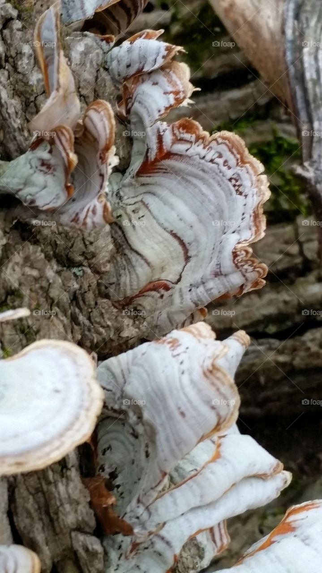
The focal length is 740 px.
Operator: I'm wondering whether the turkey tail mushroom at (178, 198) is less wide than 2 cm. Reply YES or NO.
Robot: NO
